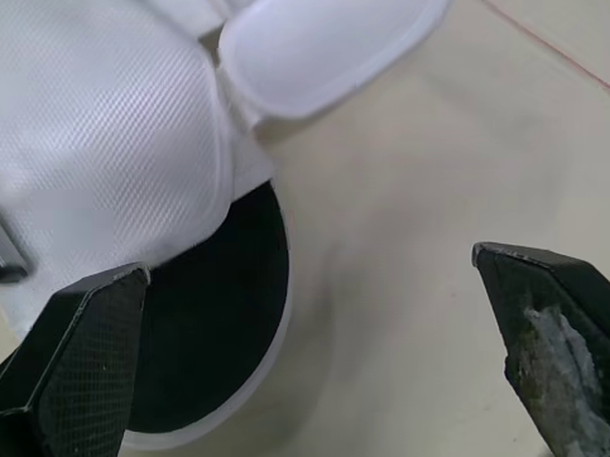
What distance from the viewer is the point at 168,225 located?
5.06 inches

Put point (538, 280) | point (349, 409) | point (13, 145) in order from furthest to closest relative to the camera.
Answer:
point (349, 409) > point (13, 145) > point (538, 280)

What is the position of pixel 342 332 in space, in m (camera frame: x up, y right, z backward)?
(-0.037, 0.013, -0.175)

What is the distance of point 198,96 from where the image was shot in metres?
0.127

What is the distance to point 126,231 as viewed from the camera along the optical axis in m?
0.124

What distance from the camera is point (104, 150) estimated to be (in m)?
0.119

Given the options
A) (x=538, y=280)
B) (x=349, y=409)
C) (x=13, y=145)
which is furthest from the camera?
(x=349, y=409)

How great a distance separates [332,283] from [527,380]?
0.103 meters

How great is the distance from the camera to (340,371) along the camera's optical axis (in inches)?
6.65

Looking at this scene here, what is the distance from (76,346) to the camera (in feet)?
0.222

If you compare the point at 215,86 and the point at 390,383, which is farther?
the point at 390,383

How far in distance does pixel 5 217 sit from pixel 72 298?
6.1 centimetres

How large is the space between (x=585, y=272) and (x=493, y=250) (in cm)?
2.1

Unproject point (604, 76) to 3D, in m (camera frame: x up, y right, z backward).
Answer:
(0.082, 0.162, -0.273)

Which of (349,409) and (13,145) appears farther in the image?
(349,409)

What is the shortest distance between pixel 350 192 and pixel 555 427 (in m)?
0.137

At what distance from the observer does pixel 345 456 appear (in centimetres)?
15.7

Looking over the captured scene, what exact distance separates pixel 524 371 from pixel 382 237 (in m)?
0.114

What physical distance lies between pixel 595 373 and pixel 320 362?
4.36 inches

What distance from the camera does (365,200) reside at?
0.668 feet

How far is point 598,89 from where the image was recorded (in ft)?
0.876

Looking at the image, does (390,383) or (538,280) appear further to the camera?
(390,383)

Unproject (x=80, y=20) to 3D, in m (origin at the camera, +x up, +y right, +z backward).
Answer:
(0.057, -0.062, -0.131)
